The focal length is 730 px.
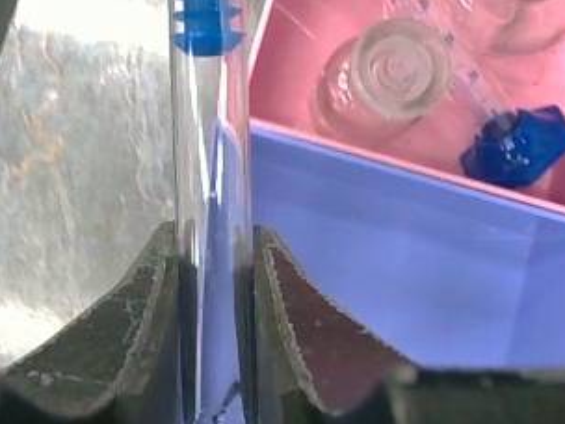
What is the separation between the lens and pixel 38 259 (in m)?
0.346

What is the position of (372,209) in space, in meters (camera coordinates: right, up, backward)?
(0.043, 0.002, -0.360)

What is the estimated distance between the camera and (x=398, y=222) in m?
0.362

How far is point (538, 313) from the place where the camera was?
346 mm

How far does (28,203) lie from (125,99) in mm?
69

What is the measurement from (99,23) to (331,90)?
13.1cm

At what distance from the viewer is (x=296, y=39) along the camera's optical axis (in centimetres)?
35.9

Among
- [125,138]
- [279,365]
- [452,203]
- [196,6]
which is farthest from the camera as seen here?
[125,138]

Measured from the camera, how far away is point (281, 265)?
0.123 m

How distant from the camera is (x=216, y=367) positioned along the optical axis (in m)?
0.119

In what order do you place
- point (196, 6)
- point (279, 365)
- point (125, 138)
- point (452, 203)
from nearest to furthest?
point (279, 365)
point (196, 6)
point (452, 203)
point (125, 138)

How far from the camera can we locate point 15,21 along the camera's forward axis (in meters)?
0.348

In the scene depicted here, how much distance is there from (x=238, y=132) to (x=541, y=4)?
0.805ft

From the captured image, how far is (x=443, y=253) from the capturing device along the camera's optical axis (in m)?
0.364

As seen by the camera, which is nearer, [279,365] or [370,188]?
[279,365]

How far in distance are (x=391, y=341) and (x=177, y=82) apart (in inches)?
10.52

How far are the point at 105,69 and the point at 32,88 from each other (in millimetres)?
37

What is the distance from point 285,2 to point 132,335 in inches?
11.55

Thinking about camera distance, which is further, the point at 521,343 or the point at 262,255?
the point at 521,343

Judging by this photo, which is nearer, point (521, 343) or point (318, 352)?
point (318, 352)

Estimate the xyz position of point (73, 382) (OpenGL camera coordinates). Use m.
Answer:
(-0.022, -0.018, -0.077)

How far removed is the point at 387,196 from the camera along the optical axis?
0.357 metres

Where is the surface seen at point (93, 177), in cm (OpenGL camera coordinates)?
(-9.2, 1.7, -35.0)
